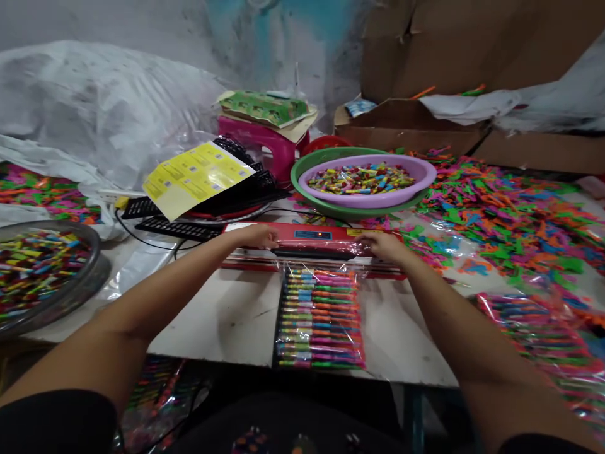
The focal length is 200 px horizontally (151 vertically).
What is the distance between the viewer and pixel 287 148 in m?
0.603

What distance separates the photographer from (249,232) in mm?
348

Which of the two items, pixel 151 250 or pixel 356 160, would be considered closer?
pixel 151 250

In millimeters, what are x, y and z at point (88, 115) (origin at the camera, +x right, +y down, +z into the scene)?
(-566, -391, 491)

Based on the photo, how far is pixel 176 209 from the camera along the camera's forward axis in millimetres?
448

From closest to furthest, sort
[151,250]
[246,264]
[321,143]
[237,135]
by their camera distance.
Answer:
[246,264] → [151,250] → [237,135] → [321,143]

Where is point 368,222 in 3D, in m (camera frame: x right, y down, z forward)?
(0.198, -0.017, 0.618)

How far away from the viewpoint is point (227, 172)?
49.1 cm

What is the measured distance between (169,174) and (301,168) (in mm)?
357

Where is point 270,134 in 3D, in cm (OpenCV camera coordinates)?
(-9.4, -34.8, 56.2)

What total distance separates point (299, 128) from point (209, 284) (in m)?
0.581

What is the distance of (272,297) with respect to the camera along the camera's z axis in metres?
0.440

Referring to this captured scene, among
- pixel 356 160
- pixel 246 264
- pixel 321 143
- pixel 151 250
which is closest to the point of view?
pixel 246 264

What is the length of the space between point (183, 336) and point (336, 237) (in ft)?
1.350

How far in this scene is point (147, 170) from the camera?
0.526m

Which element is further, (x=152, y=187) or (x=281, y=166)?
(x=281, y=166)

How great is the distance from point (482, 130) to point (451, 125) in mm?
125

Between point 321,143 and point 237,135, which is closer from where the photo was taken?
point 237,135

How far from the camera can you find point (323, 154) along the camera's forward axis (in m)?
0.696

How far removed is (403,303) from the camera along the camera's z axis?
0.465 meters

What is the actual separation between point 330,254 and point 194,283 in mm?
266

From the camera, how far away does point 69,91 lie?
46.9 cm

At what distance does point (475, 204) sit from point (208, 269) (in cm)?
79.6
